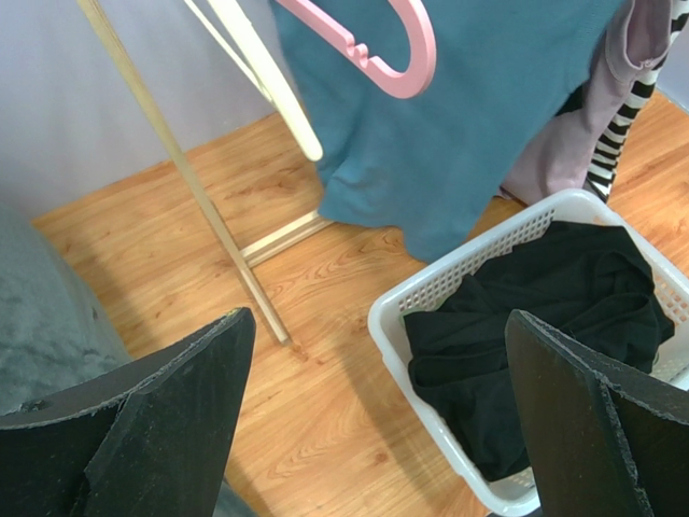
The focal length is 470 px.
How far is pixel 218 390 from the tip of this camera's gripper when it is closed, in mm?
54

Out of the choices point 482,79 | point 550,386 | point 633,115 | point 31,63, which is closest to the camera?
point 550,386

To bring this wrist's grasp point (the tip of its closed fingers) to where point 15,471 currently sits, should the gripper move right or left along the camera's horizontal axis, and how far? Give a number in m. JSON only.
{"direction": "left", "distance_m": 0.049}

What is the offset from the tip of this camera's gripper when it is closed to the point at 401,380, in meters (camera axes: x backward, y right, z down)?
(-0.341, 0.049, 0.110)

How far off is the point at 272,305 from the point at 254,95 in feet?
1.21

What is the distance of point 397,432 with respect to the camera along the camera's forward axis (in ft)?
1.85

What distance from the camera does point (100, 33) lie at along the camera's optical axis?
325 mm

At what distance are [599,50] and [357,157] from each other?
11.48 inches

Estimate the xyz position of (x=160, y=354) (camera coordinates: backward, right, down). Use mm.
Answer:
(-104, -40, 21)

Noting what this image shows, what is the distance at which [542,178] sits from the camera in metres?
0.61

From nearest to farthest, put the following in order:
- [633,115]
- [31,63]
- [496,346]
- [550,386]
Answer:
[550,386], [496,346], [633,115], [31,63]

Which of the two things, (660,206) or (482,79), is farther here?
(660,206)

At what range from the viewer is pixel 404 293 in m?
0.54

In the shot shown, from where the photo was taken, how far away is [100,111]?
27.26 inches

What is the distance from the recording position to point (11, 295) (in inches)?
17.98

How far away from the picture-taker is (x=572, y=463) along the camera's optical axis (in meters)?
0.09

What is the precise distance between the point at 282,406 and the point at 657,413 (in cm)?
56.6

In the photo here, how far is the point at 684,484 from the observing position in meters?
0.06

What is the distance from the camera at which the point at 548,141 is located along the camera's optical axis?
56.3 centimetres

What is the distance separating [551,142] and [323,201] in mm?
312

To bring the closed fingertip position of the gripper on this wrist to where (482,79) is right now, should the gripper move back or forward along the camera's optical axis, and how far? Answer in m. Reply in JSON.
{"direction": "forward", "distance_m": 0.253}

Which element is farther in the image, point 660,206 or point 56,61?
point 660,206

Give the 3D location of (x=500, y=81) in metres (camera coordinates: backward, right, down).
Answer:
(-0.393, 0.135, -0.154)

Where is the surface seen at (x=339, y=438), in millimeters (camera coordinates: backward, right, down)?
(-567, -5, 220)

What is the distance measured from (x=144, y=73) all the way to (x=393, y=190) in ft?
1.30

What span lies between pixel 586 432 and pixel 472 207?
0.44 metres

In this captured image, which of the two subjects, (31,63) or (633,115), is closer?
(633,115)
